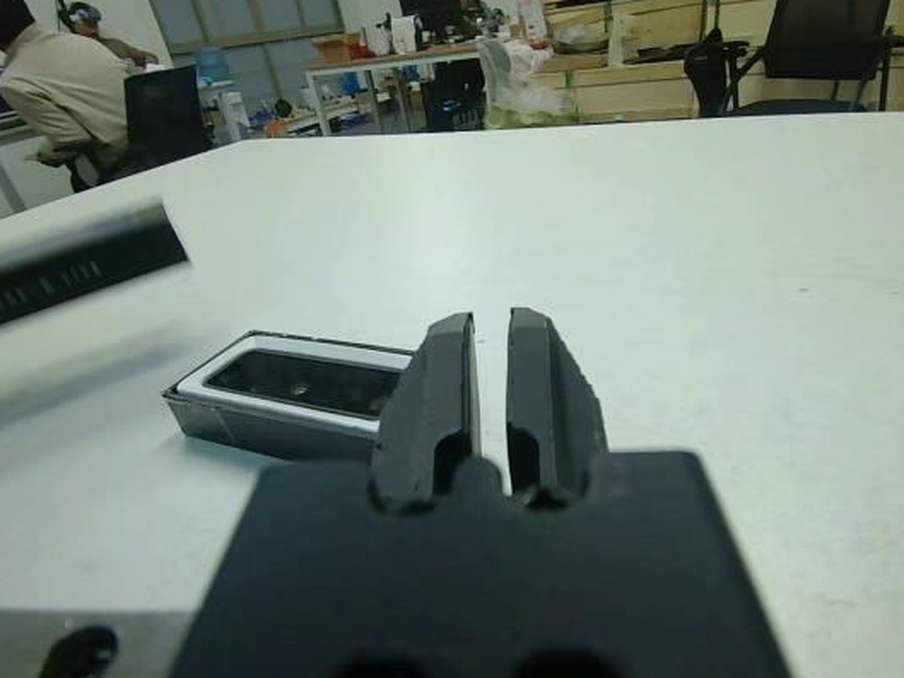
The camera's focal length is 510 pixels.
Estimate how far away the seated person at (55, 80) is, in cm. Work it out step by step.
Real size ≈ 38.1 cm
Edges: (11, 105), (109, 50)
Size in pixels = sqrt((109 - 11)^2 + (105 - 50)^2) = 112 px
Depth = focal length * real size / size in pixels = 510 * 38.1 / 112 = 173.5 cm
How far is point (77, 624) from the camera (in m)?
0.136
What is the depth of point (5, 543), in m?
0.164
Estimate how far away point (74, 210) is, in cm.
57.4
